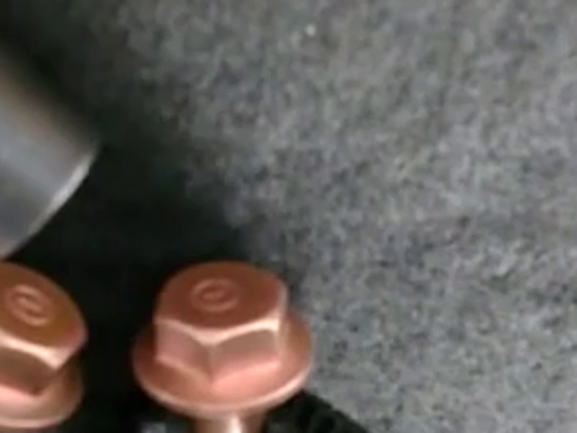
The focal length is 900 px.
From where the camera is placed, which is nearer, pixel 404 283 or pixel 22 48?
pixel 22 48

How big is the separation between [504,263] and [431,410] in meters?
0.029

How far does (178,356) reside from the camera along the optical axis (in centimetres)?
10.6

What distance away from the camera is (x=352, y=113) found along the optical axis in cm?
11.8

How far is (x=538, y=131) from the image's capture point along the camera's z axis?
124 mm

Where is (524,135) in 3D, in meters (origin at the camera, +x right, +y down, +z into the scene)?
(0.032, -0.011, 0.124)

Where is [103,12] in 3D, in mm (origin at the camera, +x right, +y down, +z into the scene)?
(-21, -24, 106)

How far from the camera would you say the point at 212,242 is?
4.84 inches

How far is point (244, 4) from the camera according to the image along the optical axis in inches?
4.28

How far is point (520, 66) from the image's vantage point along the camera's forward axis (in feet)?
0.390

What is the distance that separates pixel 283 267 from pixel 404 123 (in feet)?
0.086

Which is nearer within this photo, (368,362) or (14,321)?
(14,321)

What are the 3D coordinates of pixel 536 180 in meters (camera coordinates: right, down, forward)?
(0.035, -0.005, 0.128)

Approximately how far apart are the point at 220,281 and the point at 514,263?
48 mm

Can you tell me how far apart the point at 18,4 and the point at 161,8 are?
16mm

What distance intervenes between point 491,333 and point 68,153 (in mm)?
76

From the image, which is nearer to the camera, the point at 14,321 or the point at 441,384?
the point at 14,321

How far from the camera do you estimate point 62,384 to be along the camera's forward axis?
103 millimetres

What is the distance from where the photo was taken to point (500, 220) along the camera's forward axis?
130 mm

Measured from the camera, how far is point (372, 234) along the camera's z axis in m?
0.127

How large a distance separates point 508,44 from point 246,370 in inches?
2.10
